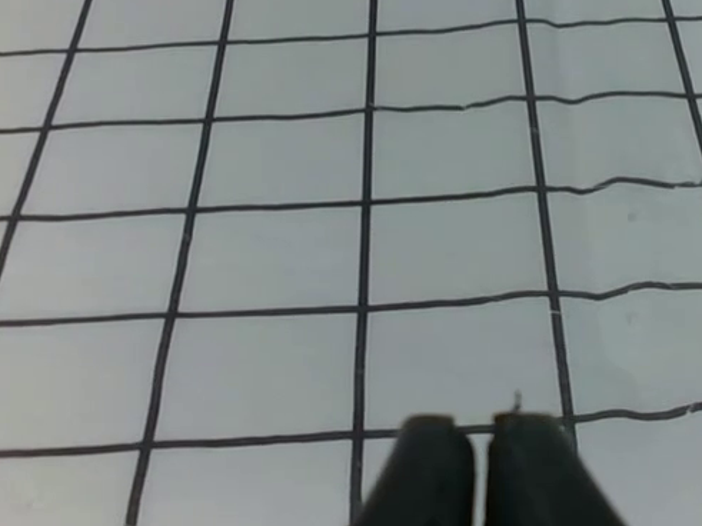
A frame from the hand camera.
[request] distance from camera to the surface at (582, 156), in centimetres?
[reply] about 34.8 centimetres
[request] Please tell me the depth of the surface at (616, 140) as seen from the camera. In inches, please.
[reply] about 13.9 inches
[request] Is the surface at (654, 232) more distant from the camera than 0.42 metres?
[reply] no
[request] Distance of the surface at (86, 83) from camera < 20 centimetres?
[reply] no
